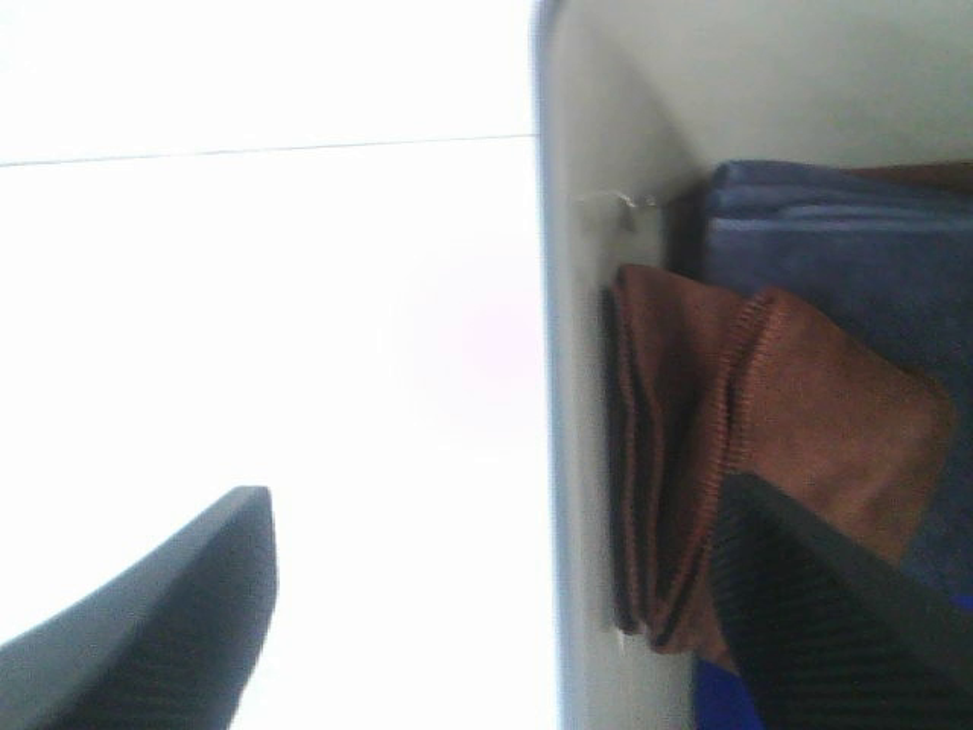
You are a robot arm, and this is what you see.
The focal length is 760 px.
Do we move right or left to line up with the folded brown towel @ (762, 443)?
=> Right
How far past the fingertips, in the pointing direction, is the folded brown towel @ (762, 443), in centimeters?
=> About 15.0 cm
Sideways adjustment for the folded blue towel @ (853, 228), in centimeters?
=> 17.1 cm to the right
